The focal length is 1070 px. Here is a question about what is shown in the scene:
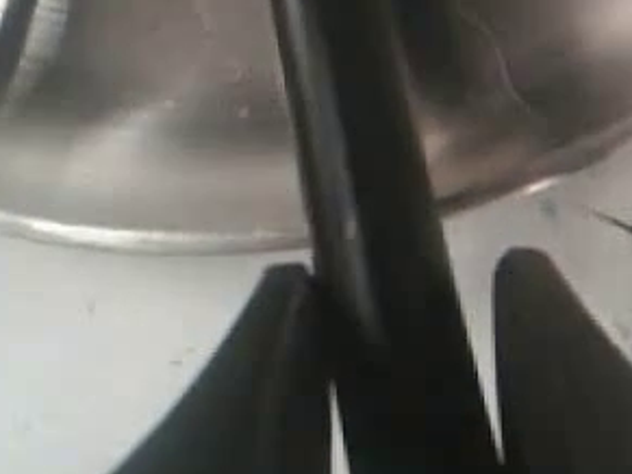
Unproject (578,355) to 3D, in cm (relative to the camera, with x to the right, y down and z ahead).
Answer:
(2.3, 1.0, 9.5)

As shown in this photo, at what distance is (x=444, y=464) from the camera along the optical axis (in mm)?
108

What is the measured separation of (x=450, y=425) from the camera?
0.109 m

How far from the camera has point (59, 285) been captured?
192 mm

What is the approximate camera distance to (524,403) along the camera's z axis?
10.1cm

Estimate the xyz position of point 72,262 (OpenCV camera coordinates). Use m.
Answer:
(-0.042, 0.004, 0.190)

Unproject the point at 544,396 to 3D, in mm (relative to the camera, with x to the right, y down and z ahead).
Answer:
(20, 14, 95)

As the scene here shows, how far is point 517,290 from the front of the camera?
0.108 metres

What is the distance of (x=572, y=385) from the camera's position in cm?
9.0

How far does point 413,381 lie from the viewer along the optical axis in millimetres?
110

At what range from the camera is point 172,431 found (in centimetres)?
8.9

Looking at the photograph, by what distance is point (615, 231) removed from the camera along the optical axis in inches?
6.49
